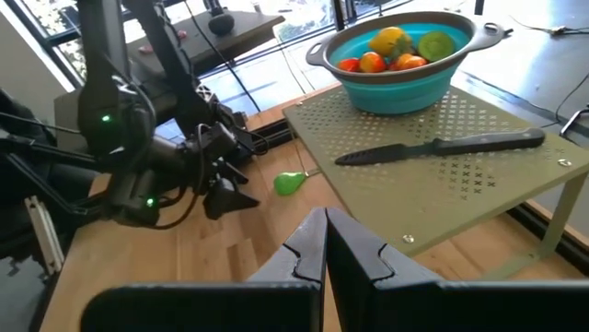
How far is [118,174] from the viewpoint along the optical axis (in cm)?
37.7

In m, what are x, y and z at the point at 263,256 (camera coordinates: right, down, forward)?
(-0.058, 0.143, 0.468)

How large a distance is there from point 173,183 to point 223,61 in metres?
0.596

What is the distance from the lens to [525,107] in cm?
182.9

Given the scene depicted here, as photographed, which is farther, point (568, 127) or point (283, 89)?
point (283, 89)

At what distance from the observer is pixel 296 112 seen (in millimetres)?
475

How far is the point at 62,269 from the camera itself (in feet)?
1.815

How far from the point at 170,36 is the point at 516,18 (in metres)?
3.418

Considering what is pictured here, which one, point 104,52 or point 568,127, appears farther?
point 568,127

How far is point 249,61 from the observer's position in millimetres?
3640

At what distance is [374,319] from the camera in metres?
0.057

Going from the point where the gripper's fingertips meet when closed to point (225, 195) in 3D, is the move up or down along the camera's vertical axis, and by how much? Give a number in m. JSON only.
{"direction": "down", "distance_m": 0.024}

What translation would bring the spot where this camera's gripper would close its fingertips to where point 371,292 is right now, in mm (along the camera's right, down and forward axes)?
(3, 6, -51)

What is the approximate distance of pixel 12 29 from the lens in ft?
8.579

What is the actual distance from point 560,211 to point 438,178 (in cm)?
16.2

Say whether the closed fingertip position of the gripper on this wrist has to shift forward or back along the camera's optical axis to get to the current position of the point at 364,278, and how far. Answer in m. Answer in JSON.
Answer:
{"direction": "back", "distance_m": 0.048}

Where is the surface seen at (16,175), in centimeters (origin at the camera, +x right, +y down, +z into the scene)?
(-52.2, 1.9, 53.9)

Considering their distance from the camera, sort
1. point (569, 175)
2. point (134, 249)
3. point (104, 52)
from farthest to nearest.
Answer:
point (134, 249) → point (104, 52) → point (569, 175)

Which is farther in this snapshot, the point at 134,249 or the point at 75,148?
the point at 75,148

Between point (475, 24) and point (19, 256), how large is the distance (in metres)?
0.954

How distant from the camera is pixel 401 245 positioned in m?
0.261

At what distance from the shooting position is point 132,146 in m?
0.369

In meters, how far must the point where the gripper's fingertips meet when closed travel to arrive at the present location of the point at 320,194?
0.435

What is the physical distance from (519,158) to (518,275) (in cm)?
15.8

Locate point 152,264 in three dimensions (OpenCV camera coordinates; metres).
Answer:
(-0.257, 0.171, 0.512)

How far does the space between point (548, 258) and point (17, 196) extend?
0.879 meters

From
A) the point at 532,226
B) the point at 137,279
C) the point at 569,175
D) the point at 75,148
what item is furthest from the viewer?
the point at 75,148
